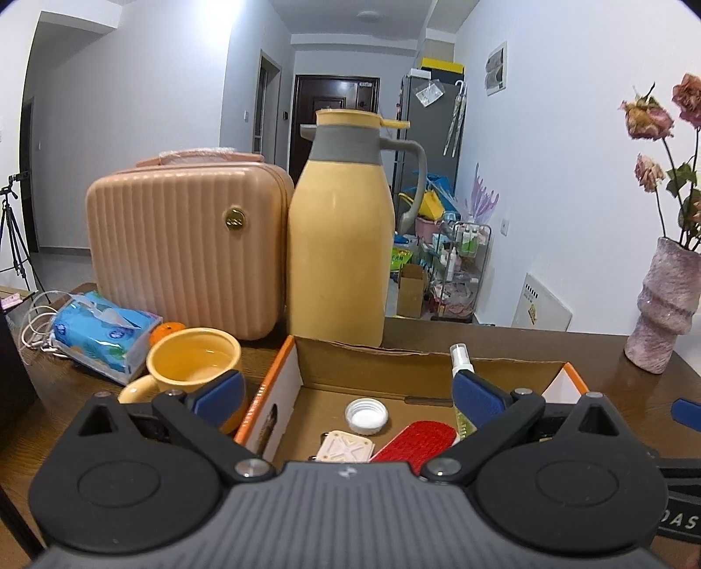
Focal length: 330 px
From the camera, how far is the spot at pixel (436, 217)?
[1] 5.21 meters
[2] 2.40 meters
[2] 2.40 meters
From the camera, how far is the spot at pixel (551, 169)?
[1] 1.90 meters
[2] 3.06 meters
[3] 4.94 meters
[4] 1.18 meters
[4] 1.18 meters
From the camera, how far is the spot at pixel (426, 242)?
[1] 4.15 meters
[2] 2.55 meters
[2] 2.55 meters
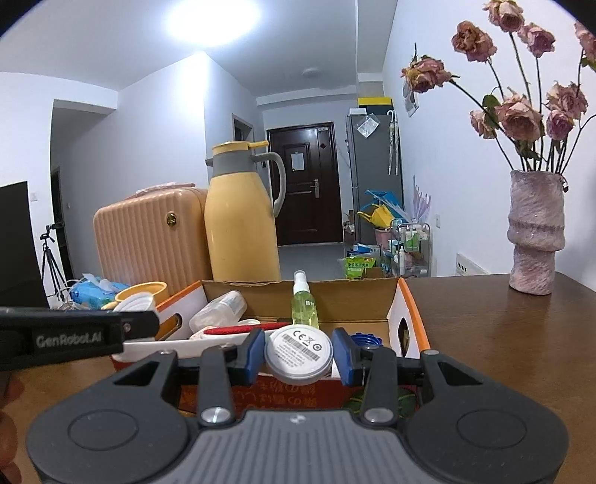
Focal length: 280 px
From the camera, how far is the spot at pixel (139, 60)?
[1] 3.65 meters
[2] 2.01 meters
[2] 2.01 meters
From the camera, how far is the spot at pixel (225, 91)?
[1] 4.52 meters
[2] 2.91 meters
[2] 2.91 meters
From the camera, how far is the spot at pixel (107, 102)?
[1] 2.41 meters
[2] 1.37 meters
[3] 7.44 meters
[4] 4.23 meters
[1] 2.41 meters
